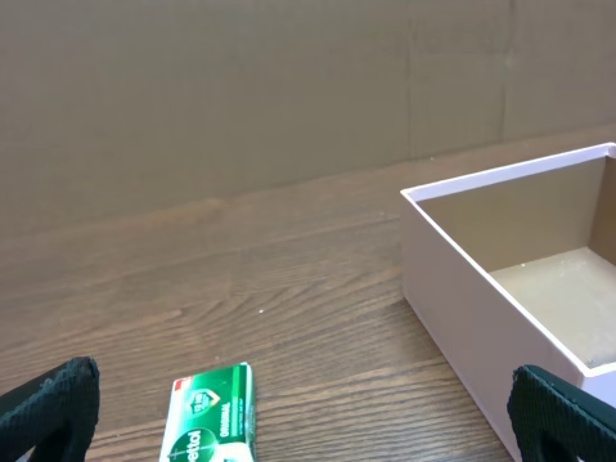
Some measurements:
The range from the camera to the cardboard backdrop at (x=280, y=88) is 54.9 centimetres.
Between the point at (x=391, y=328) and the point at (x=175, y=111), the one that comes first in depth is the point at (x=391, y=328).
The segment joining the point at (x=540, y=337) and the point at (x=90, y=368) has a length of 17.3 centimetres.
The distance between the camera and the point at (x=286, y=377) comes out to 30.8 centimetres.
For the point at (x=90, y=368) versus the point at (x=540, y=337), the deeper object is the point at (x=540, y=337).
